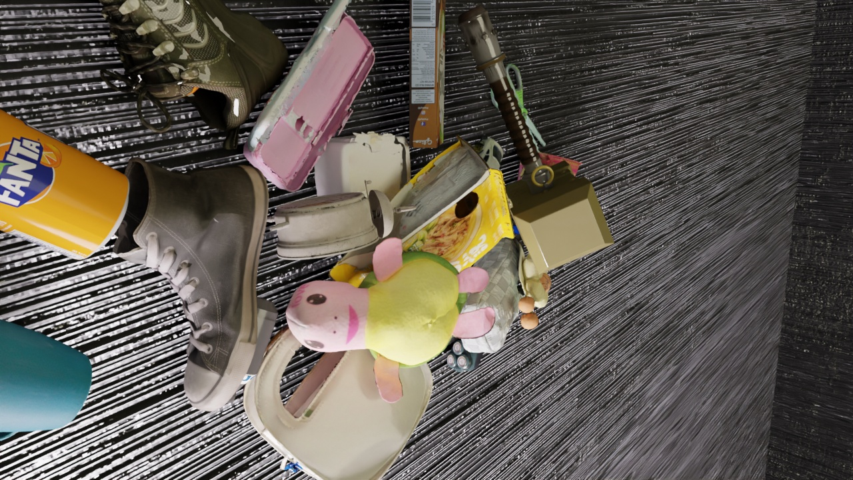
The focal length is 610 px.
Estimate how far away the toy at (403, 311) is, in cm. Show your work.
Edges: (286, 309), (494, 321)
Real size ≈ 23.2 cm
Size in the image = sqrt((494 - 286)^2 + (321 - 309)^2) = 208 px
Depth = focal length * real size / size in the image = 610 * 23.2 / 208 = 68.0 cm
